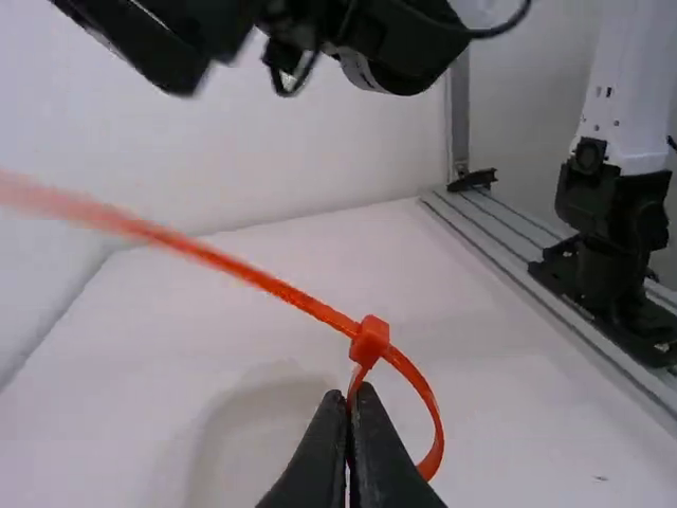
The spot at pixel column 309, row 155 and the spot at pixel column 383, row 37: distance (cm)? ~67.6 cm
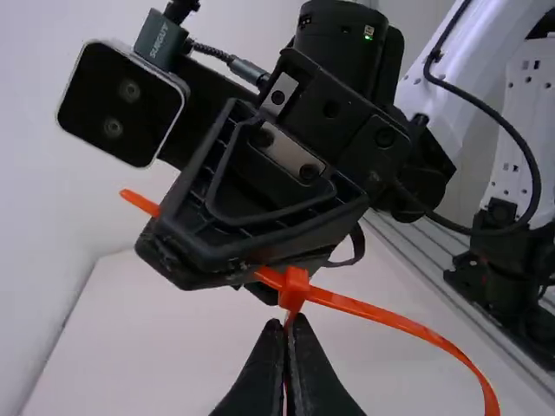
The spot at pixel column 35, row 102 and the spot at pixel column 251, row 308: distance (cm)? ~62.7 cm
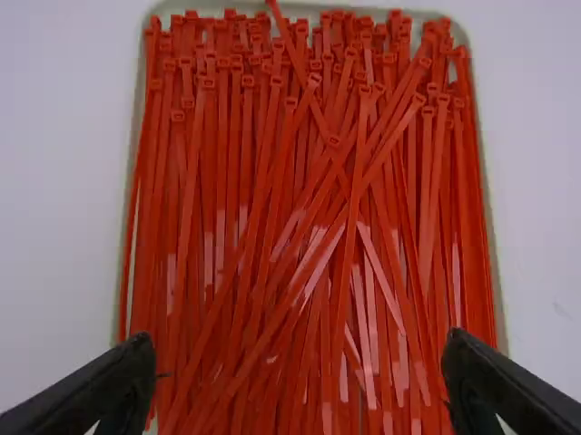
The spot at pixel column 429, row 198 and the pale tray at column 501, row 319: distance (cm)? ~10.0 cm
